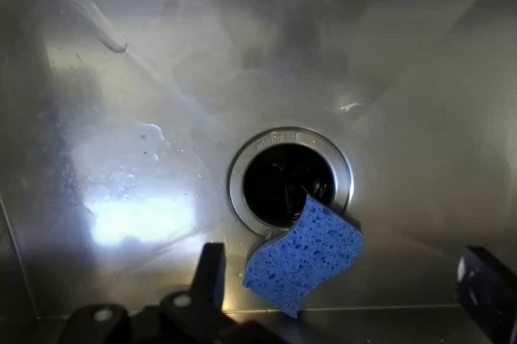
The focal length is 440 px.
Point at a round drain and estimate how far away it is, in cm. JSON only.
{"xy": [288, 166], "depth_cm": 44.7}
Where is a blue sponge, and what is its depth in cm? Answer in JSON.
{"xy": [301, 258], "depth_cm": 42.6}
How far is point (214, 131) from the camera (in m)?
0.40
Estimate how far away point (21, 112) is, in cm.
39.4
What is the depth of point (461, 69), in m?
0.37
